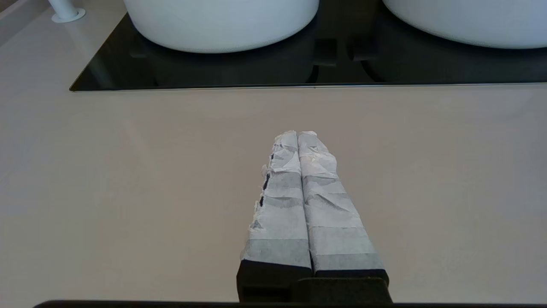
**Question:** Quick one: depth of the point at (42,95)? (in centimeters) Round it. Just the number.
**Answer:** 38

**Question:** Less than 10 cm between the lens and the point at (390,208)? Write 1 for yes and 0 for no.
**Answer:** 0

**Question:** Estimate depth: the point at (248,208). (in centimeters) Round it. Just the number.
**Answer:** 26

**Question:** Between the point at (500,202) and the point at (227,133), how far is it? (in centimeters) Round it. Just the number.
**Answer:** 28

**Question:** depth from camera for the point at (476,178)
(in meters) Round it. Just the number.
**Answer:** 0.27

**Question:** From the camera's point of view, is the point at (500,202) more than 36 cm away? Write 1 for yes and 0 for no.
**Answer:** 0

